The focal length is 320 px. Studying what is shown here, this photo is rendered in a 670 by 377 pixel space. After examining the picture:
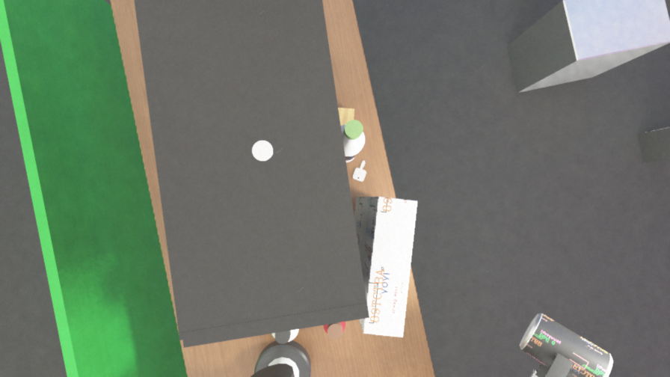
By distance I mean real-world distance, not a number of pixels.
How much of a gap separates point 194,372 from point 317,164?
638mm

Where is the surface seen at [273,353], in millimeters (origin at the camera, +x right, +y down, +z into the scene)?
(-134, 359, 695)

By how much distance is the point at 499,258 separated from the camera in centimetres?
156.8

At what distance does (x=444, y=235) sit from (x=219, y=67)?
141.4 centimetres

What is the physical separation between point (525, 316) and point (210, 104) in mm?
1765

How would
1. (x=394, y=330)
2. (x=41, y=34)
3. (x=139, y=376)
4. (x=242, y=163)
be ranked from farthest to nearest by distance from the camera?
1. (x=139, y=376)
2. (x=41, y=34)
3. (x=394, y=330)
4. (x=242, y=163)

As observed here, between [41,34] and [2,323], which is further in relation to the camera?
[2,323]

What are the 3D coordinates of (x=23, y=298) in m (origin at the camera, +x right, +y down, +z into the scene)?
(-1.446, 0.512, 1.483)

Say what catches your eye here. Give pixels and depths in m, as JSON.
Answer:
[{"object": "key", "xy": [360, 173], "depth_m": 0.745}, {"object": "coin", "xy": [262, 150], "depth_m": 0.369}, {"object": "bottle", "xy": [351, 140], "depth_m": 0.539}, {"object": "box", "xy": [385, 259], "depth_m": 0.442}]

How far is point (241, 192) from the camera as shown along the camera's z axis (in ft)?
1.211

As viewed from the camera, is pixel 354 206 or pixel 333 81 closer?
pixel 333 81

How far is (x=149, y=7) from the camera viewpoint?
1.217 ft

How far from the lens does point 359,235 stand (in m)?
0.605

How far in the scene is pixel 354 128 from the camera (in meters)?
0.517

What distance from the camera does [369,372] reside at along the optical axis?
0.736m

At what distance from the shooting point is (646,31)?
1224 mm

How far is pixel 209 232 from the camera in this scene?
1.203ft

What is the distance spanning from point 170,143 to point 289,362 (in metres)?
0.534
